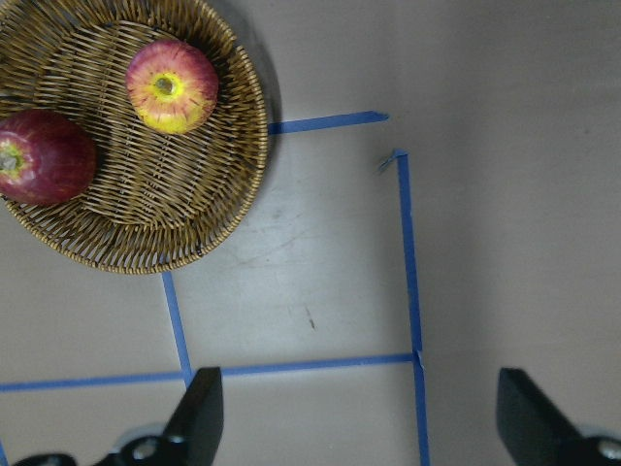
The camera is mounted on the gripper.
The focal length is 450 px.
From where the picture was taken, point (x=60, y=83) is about 384 mm away.
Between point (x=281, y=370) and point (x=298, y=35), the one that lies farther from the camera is point (x=281, y=370).
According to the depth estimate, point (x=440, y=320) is 436 mm from the camera.
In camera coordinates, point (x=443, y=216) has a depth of 411 mm.
